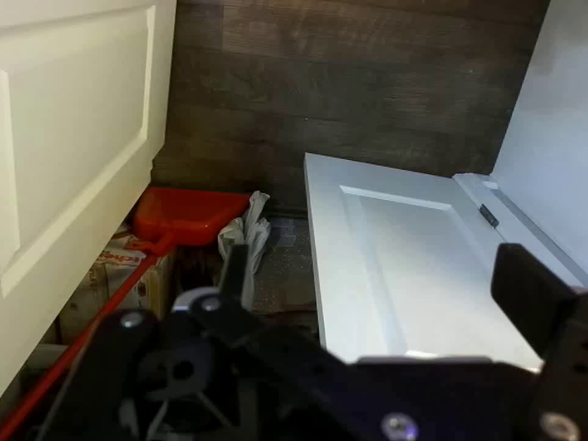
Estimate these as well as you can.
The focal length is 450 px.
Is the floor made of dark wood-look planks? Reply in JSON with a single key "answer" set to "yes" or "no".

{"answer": "yes"}

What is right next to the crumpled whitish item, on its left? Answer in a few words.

the head of a red-orange dustpan

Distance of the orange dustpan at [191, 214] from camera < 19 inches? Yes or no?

No

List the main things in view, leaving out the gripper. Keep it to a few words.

white cabinet doors, long-handled dustpan, crumpled whitish item, plank floor

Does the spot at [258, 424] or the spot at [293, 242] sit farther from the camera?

The spot at [293, 242]

